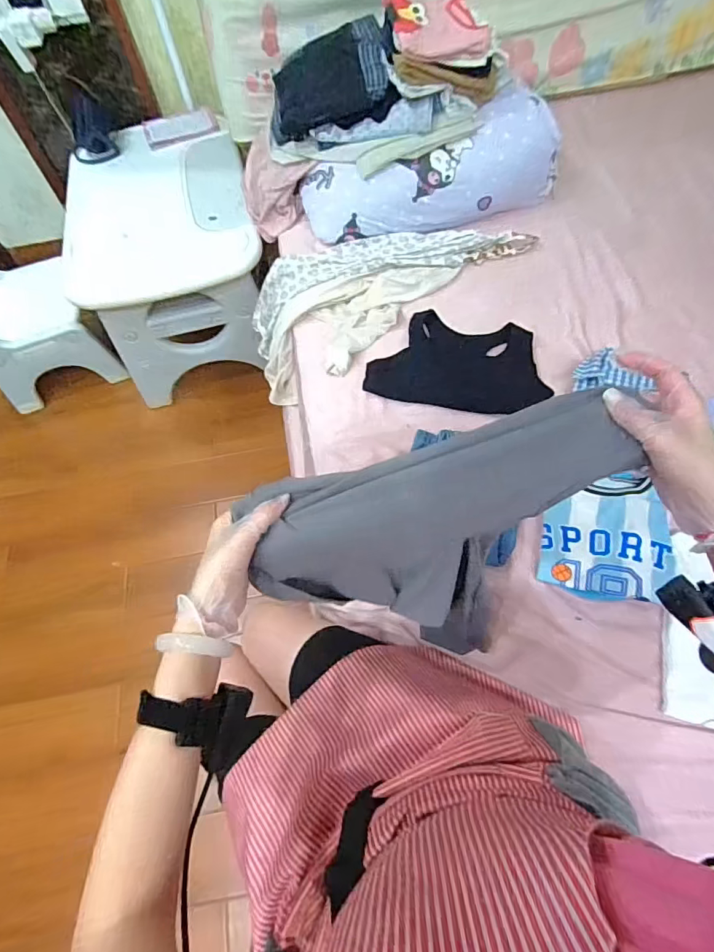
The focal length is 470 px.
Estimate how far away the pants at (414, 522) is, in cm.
52.2
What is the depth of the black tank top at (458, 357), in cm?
90.8
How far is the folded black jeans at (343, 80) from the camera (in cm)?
100.5
